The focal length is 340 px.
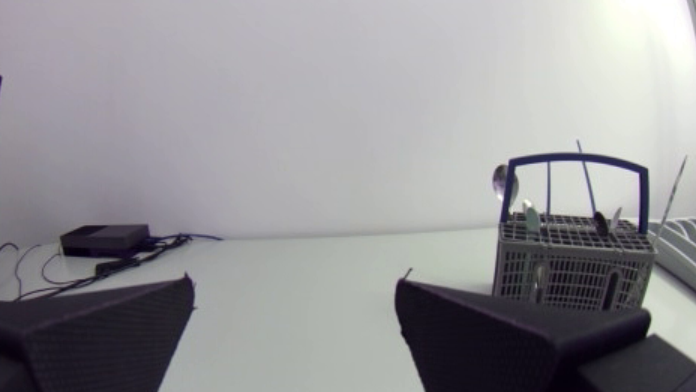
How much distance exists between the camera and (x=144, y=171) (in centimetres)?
77.5

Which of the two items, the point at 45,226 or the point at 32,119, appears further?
the point at 45,226

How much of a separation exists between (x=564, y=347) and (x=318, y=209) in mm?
768

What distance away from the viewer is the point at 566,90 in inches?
29.78

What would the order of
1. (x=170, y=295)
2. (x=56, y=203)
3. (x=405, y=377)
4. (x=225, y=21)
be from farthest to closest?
(x=56, y=203), (x=225, y=21), (x=405, y=377), (x=170, y=295)

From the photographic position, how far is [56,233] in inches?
31.72

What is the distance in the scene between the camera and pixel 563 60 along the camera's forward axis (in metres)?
0.741

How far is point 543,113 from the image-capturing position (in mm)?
768

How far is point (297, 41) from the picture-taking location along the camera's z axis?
2.383 feet

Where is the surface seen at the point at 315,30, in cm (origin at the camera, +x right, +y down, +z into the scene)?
(-6.5, -38.3, 72.3)

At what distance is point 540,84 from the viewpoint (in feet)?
2.473

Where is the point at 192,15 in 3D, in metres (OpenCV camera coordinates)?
(-0.373, -0.458, 0.702)

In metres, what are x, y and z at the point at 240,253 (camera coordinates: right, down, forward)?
(-0.233, 0.126, 0.711)

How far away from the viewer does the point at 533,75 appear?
75.0cm

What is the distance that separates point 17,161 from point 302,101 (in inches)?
40.79

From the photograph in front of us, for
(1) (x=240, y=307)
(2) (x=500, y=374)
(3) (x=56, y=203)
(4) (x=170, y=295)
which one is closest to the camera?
(2) (x=500, y=374)

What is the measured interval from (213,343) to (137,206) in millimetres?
595

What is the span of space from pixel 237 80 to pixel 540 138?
30.44 inches

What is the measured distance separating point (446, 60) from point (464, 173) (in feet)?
0.889

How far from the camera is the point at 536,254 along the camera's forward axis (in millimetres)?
352

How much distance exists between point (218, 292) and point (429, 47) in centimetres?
69.1

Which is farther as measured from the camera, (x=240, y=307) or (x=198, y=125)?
(x=198, y=125)

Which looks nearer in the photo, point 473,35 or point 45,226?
point 473,35
